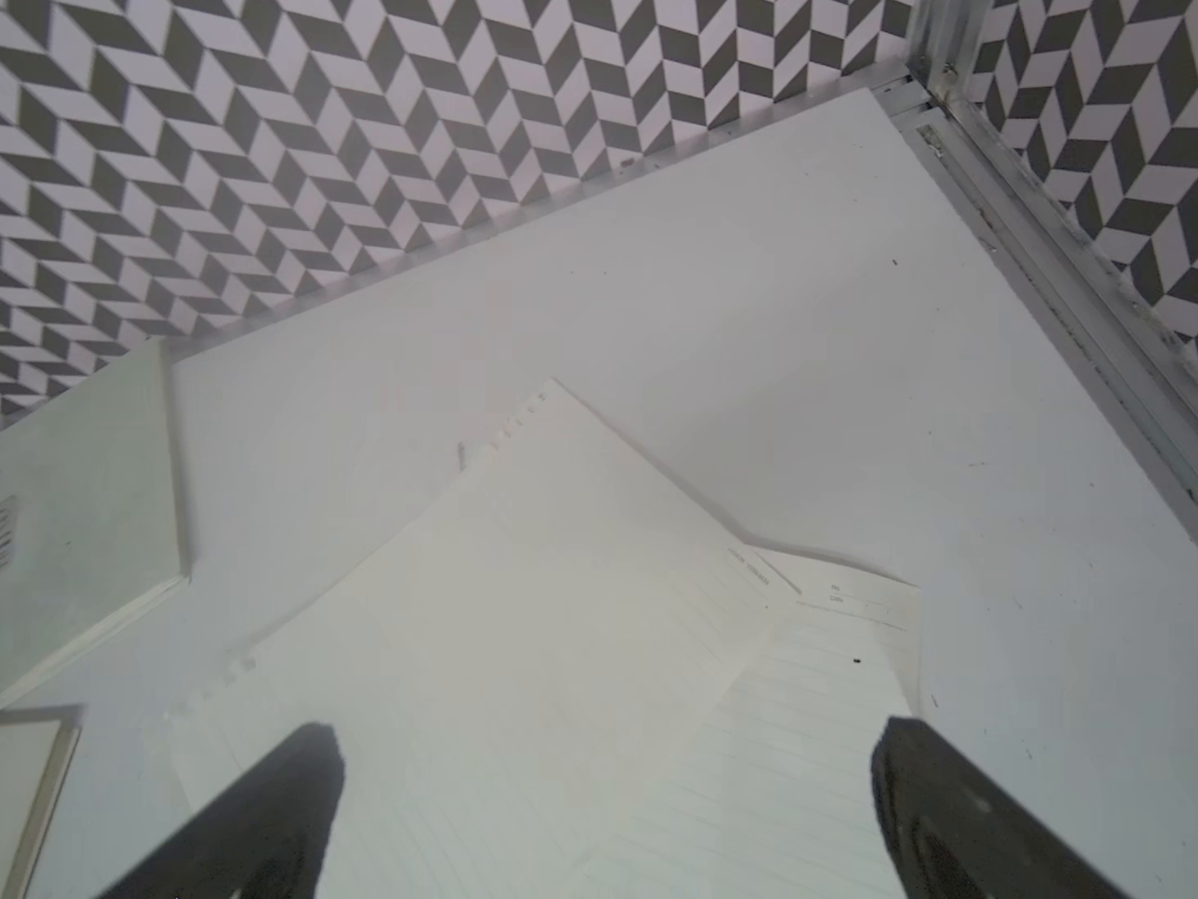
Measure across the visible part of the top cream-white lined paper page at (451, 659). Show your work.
Real size ~ 17.1 cm
Opposite edges: (351, 574), (628, 811)
Size in the image = sqrt((628 - 351)**2 + (811 - 574)**2) = 365 px
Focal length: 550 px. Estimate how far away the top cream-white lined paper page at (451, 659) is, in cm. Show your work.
Depth = focal length * real size / size in the image = 550 * 17.1 / 365 = 25.8 cm
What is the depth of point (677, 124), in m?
0.399
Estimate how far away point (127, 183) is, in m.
0.364
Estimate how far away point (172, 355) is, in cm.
42.8
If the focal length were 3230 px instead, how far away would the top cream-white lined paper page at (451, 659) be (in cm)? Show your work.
Depth = focal length * real size / size in the image = 3230 * 17.1 / 365 = 151.3 cm
